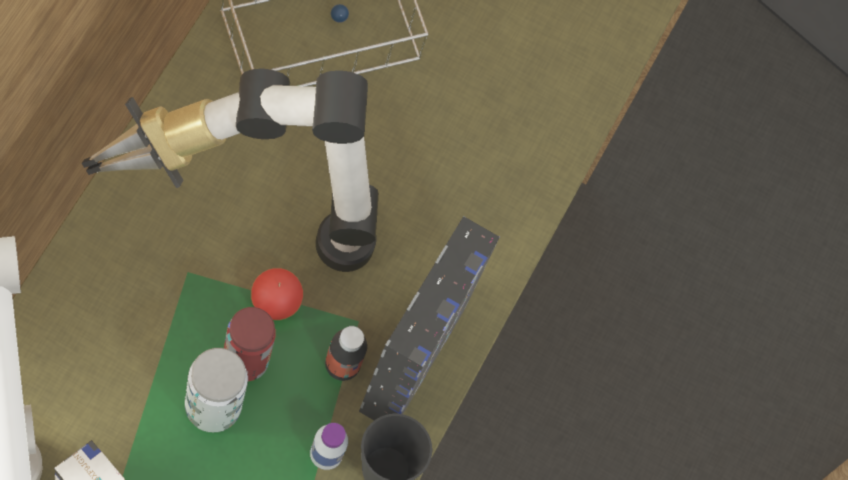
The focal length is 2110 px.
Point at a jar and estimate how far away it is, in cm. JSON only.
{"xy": [251, 339], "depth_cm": 267.0}
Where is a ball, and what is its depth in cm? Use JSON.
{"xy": [339, 13], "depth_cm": 298.1}
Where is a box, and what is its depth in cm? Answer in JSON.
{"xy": [429, 320], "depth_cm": 255.9}
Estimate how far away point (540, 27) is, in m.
3.047
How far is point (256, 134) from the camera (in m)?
2.573
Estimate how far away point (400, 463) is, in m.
2.775
